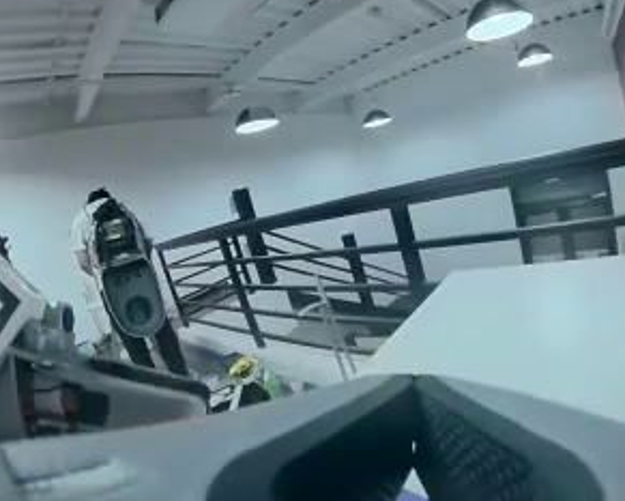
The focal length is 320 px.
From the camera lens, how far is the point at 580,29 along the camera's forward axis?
133.67 inches

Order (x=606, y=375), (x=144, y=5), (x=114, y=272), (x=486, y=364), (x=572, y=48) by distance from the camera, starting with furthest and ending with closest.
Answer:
(x=572, y=48)
(x=144, y=5)
(x=114, y=272)
(x=486, y=364)
(x=606, y=375)

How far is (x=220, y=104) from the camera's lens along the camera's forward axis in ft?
15.29

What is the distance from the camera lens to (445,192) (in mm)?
1022

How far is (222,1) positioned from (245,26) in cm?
121.6

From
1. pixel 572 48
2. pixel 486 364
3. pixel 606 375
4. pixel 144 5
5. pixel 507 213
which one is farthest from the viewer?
pixel 507 213

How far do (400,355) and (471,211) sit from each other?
6.30 meters

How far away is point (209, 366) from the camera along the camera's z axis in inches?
106.93

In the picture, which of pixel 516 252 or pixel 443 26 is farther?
pixel 516 252

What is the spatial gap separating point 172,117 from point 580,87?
6614mm

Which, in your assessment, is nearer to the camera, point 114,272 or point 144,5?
point 114,272

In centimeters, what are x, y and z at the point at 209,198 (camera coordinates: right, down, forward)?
(-157.3, -74.9, 502.1)

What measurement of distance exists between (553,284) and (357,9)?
3.24 meters

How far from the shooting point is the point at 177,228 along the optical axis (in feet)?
15.53

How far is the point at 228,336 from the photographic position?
2.80 m

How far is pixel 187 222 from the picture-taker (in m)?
4.84

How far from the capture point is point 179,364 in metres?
2.26

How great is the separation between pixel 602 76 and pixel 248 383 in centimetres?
646.1

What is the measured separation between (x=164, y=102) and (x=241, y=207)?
6.944 ft

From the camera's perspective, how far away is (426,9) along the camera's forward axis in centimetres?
330.0

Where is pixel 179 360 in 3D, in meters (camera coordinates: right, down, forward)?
(-0.928, 0.743, 2.259)

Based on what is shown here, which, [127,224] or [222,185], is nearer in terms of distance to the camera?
[127,224]

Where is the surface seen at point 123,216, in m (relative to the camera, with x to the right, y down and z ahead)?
(-1.182, -0.188, 2.011)
